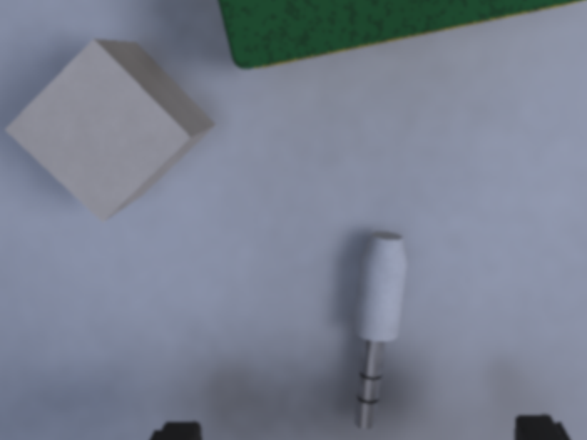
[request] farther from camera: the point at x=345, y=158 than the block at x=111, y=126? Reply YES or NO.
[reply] YES
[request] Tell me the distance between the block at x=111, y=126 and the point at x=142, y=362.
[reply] Measured point to point, the block at x=111, y=126 and the point at x=142, y=362 are 7.9 cm apart.
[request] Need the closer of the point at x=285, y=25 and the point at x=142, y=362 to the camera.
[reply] Of the point at x=285, y=25 and the point at x=142, y=362, the camera is closer to the point at x=285, y=25.
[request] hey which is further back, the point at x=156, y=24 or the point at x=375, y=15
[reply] As for the point at x=156, y=24 and the point at x=375, y=15, the farther away is the point at x=156, y=24.
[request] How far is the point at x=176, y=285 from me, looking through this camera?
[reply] The camera's distance to the point at x=176, y=285 comes out to 19.0 cm.
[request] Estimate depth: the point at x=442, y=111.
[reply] In camera coordinates, the point at x=442, y=111 has a depth of 17.2 cm.
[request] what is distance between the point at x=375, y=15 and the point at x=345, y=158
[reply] A string stretched from the point at x=375, y=15 to the point at x=345, y=158 would measure 4.9 cm.
